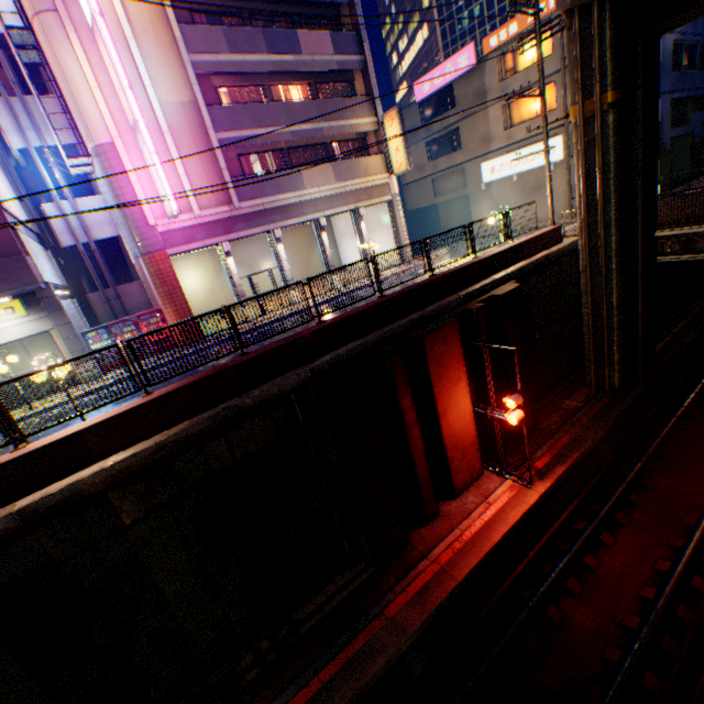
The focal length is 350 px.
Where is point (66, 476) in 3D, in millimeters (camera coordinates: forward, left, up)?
(6777, 5496, -2404)

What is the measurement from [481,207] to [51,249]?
96.9 feet

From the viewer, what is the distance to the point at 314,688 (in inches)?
314

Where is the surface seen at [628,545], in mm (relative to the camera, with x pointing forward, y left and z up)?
(10281, -8080, -5639)

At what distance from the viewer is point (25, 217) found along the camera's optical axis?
17.4m

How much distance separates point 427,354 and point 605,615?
790 centimetres

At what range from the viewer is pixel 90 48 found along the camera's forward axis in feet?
45.7

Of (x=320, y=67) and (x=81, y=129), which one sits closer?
(x=81, y=129)

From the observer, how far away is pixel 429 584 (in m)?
9.48

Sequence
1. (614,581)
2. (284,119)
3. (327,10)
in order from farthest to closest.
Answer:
(327,10), (284,119), (614,581)

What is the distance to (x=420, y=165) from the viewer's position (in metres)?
32.4

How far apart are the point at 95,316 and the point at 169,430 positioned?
2263cm

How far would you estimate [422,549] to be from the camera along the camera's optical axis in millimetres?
10531

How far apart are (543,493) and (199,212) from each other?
18141 millimetres

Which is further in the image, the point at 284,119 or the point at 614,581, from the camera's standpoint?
the point at 284,119

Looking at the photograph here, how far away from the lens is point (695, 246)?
47.2 ft

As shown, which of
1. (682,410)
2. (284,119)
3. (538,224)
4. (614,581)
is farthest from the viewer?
(538,224)

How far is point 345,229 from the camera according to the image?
1107 inches

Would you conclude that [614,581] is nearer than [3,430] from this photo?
No

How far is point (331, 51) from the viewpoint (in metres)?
19.2

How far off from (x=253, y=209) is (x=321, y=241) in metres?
4.34

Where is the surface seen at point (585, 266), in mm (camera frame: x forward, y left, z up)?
(13773, -9146, 3336)

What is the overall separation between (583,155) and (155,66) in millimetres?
17693
